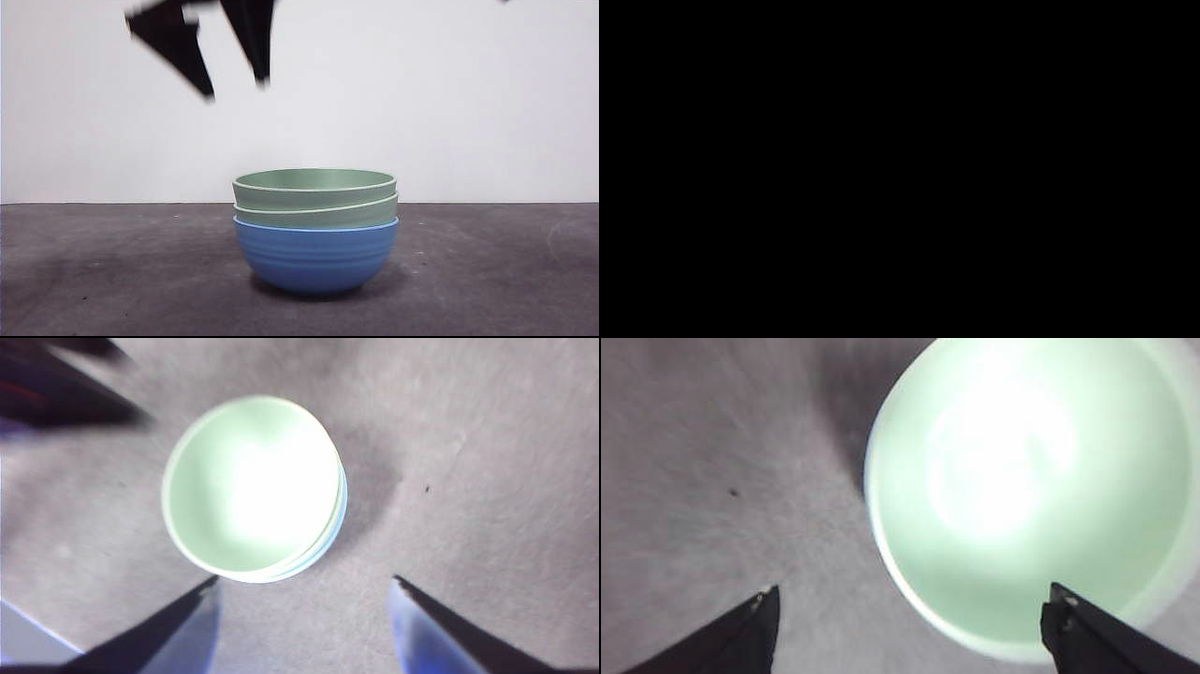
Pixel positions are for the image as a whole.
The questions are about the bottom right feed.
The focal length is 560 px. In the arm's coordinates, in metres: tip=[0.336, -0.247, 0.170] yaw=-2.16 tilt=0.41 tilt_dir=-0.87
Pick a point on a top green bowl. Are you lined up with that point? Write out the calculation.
Top green bowl: pixel (1041, 471)
Spot straight below the gripper: (877, 554)
Gap right in the image ~ 0.086 m
Gap up in the image ~ 0.043 m
Image right, in the arm's axes = (cos(yaw), sin(yaw)) = (cos(-2.16), sin(-2.16)) = (-0.556, -0.831)
Image up, in the arm's axes = (-sin(yaw), cos(yaw)) = (0.831, -0.556)
Move = gap right * image right + gap up * image up = 0.086 * (-0.556, -0.831) + 0.043 * (0.831, -0.556) = (-0.012, -0.095) m
Goal = tip + move = (0.336, -0.247) + (-0.012, -0.095) = (0.324, -0.342) m
Length of the move = sqrt((-0.012)**2 + (-0.095)**2) = 0.096 m
Lined up (within 0.02 m)? 0.096 >= 0.02, so no
